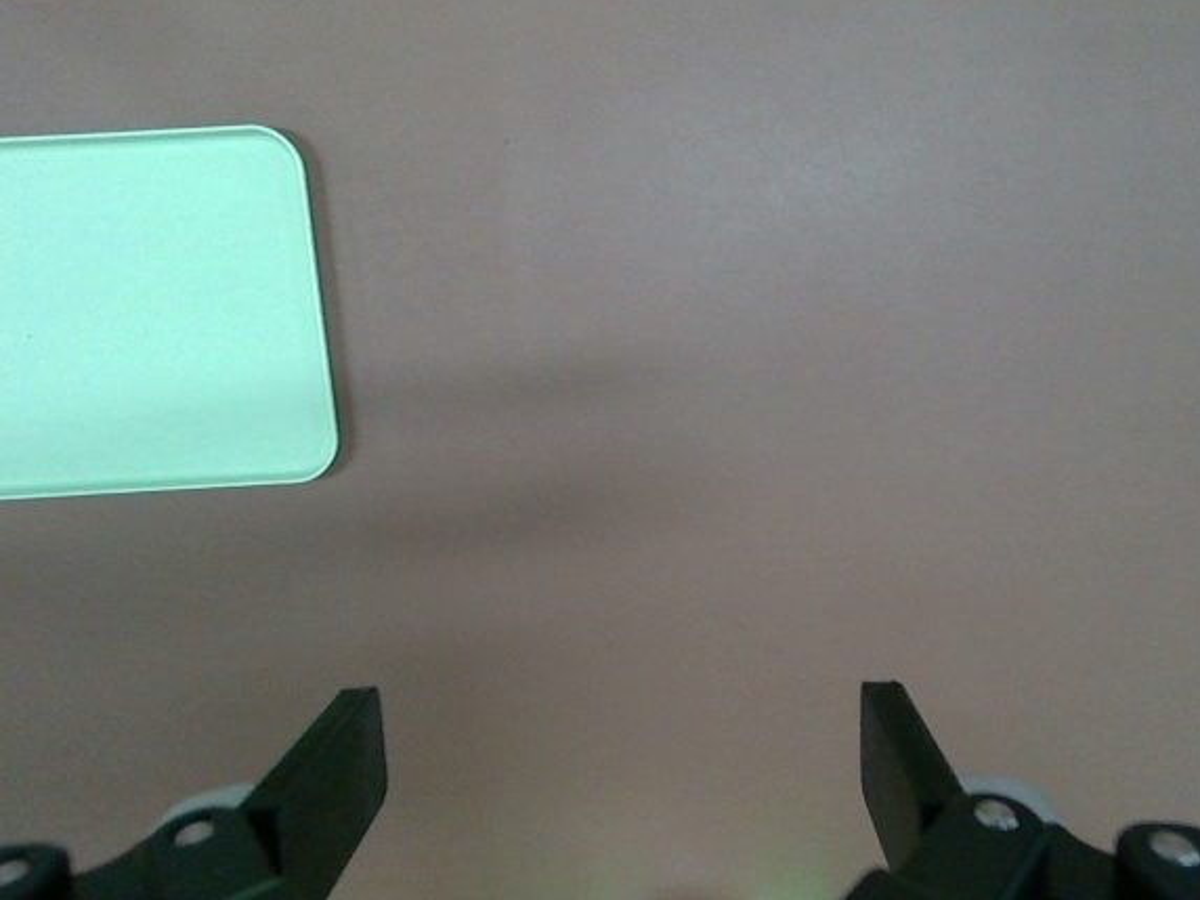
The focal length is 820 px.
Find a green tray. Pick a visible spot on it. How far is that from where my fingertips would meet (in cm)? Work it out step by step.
Where the fingertips would meet: at (623, 695), depth: about 16.4 cm
Green tray: at (164, 366), depth: about 61.4 cm
Ahead = object depth - fingertip depth = 61.4 - 16.4 = 45.0 cm
Right of the fingertips: about -37.9 cm
Down from the fingertips: about -8.6 cm
Distance = sqrt(ahead^2 + right^2 + down^2) = sqrt(45.0^2 + (-37.9)^2 + (-8.6)^2) = 59.5 cm
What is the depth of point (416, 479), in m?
0.64
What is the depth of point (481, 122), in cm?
59.0
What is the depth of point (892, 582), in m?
0.66
